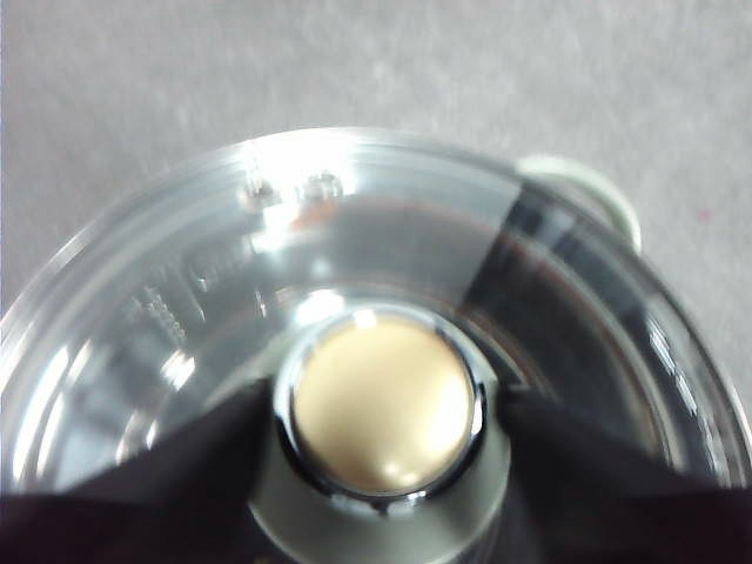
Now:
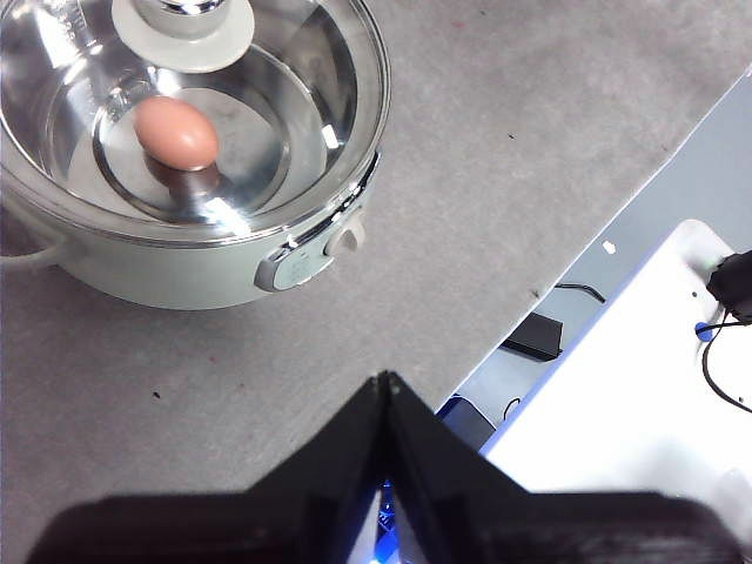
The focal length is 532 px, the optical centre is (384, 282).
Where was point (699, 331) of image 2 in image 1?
out of view
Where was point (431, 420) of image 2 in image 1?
on the gripper
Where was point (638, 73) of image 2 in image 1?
out of view
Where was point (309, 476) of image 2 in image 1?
on the gripper
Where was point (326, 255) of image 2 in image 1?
out of view
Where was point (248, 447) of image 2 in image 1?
out of view
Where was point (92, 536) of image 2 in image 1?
on the gripper
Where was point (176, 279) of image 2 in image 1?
out of view
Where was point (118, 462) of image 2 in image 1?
out of view
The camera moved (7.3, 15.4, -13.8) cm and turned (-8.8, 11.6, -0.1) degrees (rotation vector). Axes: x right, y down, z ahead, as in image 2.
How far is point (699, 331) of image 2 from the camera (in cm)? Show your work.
Same point in image 1: out of view, so can't triangulate
Depth by eye ≈ 50.3 cm
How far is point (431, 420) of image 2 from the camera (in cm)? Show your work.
Same point in image 1: it moves with the camera, so can't triangulate
Depth by eye ≈ 10.3 cm
